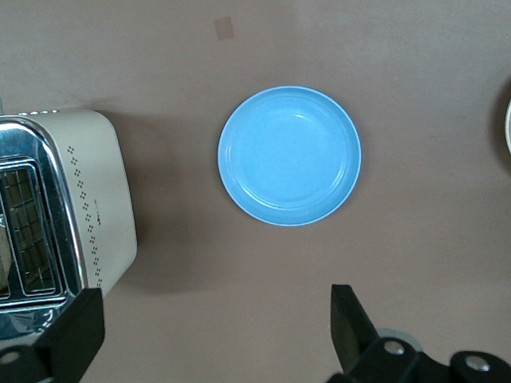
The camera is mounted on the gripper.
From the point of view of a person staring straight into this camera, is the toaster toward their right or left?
Right
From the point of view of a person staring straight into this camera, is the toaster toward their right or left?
Right
